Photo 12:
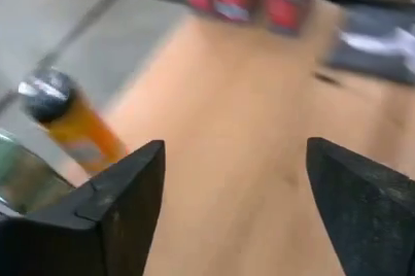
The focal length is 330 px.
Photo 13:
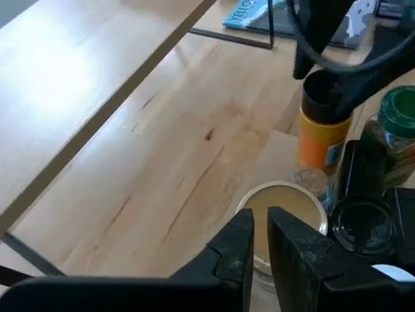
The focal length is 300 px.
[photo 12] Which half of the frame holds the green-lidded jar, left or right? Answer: left
